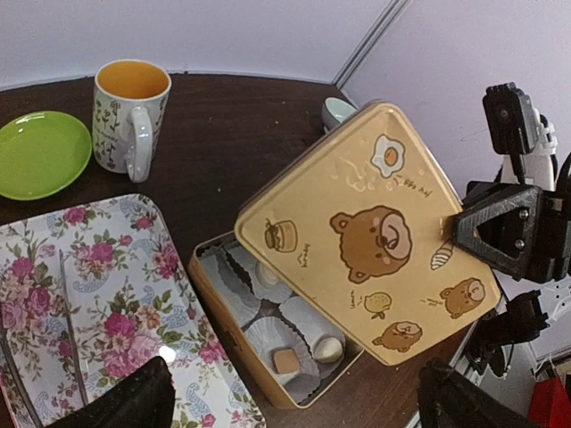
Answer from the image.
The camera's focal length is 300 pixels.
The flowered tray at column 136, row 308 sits 26 cm from the camera.
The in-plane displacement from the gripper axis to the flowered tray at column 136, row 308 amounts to 16 cm left and 10 cm down.
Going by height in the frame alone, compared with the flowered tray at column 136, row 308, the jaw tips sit lower.
